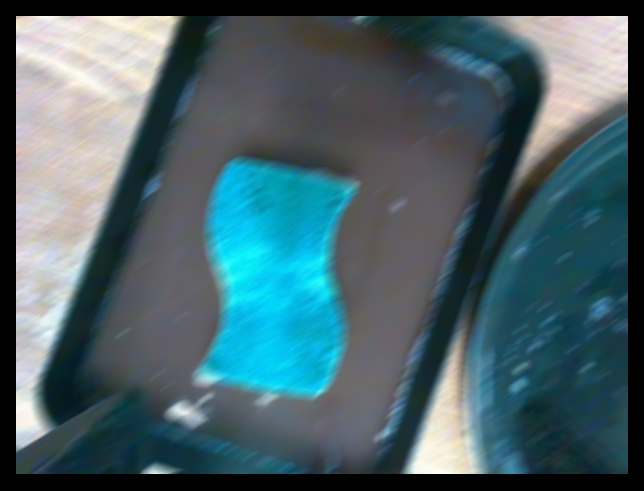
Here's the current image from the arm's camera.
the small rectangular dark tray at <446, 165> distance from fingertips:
205 millimetres
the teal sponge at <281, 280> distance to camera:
261 millimetres
